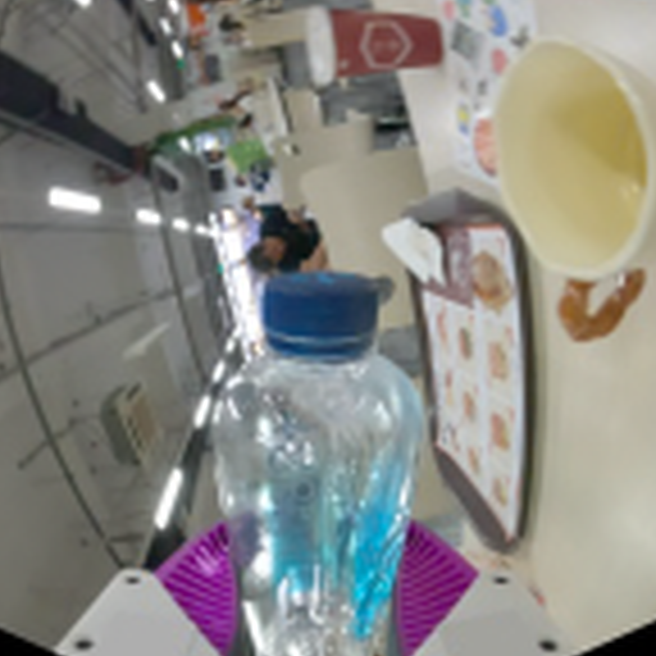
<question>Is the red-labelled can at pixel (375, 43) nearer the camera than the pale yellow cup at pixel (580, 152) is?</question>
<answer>no</answer>
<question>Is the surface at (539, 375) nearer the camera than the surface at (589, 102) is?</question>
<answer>no</answer>
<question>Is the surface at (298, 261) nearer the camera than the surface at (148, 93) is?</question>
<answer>yes</answer>
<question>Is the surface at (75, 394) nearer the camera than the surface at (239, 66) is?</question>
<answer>yes</answer>
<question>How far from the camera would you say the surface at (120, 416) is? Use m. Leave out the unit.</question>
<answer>3.66</answer>
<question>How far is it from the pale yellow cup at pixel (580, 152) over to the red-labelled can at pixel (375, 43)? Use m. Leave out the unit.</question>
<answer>0.25</answer>
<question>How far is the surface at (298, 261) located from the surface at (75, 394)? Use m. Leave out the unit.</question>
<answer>3.12</answer>
